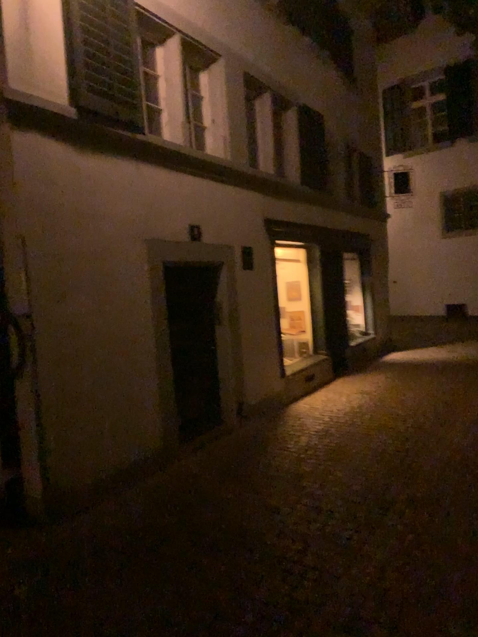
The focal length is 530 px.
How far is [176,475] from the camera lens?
4555mm

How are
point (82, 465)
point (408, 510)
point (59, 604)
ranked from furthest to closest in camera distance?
point (82, 465), point (408, 510), point (59, 604)

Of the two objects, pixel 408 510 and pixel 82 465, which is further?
pixel 82 465

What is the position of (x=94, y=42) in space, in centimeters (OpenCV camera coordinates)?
(-110, -206, 405)

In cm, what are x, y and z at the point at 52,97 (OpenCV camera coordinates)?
(-135, -156, 384)

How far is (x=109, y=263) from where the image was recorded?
430 centimetres

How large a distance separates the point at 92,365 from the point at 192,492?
127 cm

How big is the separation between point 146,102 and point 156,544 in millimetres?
3639

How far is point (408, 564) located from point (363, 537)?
0.40 meters

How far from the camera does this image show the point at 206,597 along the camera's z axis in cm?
275

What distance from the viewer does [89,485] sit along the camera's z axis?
4.00 meters

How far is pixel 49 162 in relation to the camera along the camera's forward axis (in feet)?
12.3

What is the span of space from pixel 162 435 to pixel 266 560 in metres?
2.00

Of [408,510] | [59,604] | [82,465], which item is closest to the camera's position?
[59,604]

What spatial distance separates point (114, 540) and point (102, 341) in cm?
149

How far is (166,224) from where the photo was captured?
5.00m

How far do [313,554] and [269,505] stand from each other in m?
0.75

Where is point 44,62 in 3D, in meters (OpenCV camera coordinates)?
(-1.37, -1.77, 3.76)

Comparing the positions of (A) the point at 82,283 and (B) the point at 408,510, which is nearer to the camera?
(B) the point at 408,510

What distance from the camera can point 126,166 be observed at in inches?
178

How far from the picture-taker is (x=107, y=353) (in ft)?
13.9

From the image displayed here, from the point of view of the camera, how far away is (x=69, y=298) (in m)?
3.90
